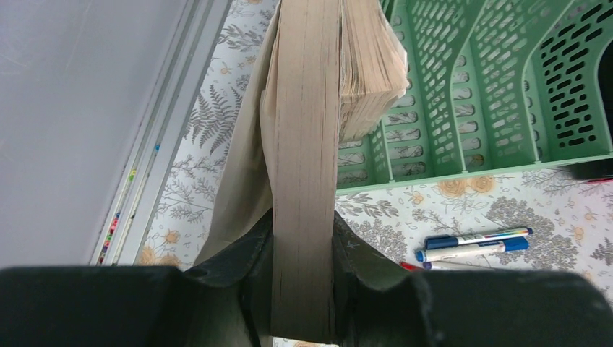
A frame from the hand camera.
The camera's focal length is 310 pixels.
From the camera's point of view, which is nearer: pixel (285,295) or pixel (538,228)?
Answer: pixel (285,295)
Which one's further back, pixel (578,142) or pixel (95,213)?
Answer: pixel (95,213)
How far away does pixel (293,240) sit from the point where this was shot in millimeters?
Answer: 107
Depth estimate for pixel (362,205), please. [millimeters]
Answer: 424
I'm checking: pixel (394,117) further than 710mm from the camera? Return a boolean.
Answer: false
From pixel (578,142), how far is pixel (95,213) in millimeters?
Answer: 651
